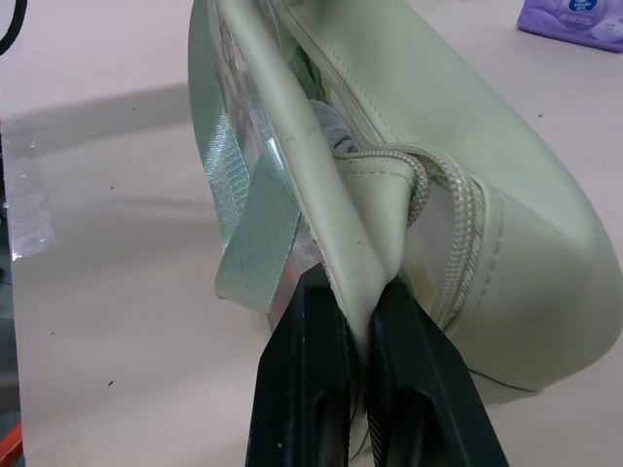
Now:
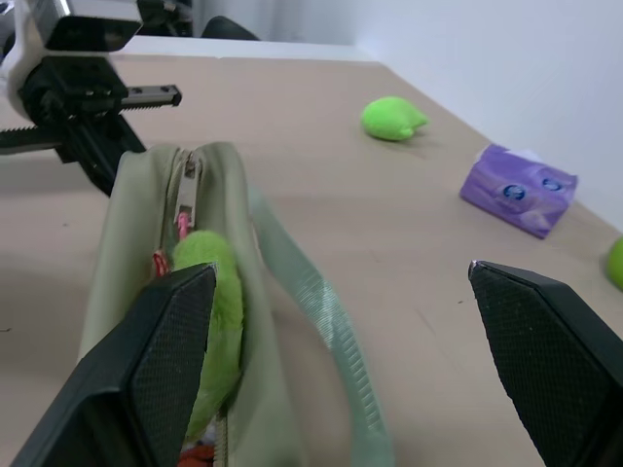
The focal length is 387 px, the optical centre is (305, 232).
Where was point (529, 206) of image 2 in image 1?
[602, 15]
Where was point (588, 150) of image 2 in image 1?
out of view
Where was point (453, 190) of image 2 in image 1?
[507, 23]
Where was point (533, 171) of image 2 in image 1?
out of view
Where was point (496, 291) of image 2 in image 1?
on the gripper
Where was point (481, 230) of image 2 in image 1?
[546, 54]
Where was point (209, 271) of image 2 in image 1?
on the gripper
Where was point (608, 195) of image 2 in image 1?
out of view
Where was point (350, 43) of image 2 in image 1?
out of view
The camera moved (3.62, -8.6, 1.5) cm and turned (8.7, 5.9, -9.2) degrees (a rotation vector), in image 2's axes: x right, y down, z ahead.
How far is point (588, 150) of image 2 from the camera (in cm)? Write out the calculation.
In image 1: out of view, so can't triangulate
Depth by eye ≈ 52.6 cm
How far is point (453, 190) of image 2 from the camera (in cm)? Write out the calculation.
In image 1: (507, 23)
Lens distortion: small
Without the rotation = (507, 23) rotated by (-8.7, -5.9, 9.2) degrees = (472, 129)
Shift in y = 129 - 190 = -61 px
Pixels from centre = 129 - 232 = -103 px
Depth = (focal length × move down - pixels from centre × move ahead) / shift = (387 × (-8.6) - (-103) × 1.5) / (-61) = (-3328.2 - (-154.5)) / (-61) = -3173.7 / (-61) = 52.0 cm
